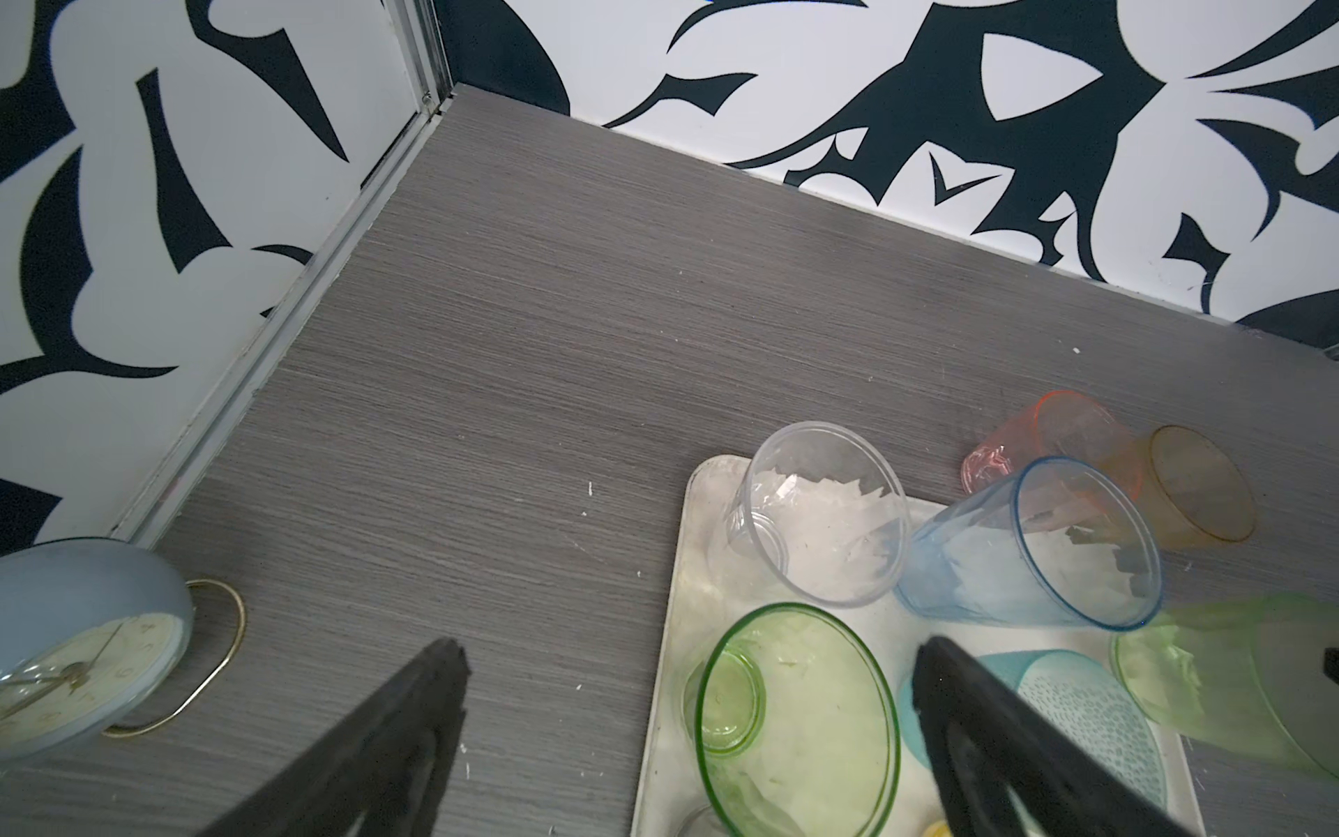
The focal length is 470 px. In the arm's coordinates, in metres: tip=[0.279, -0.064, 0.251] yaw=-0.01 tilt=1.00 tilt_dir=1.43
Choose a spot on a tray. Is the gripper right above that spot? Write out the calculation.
Tray: at (699, 614)
Spot straight below the gripper: (609, 680)
Offset right in the image ≈ 0.059 m
Offset up in the image ≈ 0.037 m
Image right, in the arm's axes = (cos(yaw), sin(yaw)) = (cos(-0.01), sin(-0.01)) = (1.000, -0.010)
Image up, in the arm's axes = (-sin(yaw), cos(yaw)) = (0.010, 1.000)
Move = offset right × image right + offset up × image up = 0.059 × (1.000, -0.010) + 0.037 × (0.010, 1.000) = (0.059, 0.036) m
Goal = tip + move = (0.279, -0.064) + (0.059, 0.036) = (0.338, -0.028) m
Distance to move = √(0.059² + 0.036²) = 0.069 m
Lined up (within 0.02 m)? 0.069 ≥ 0.02, so no
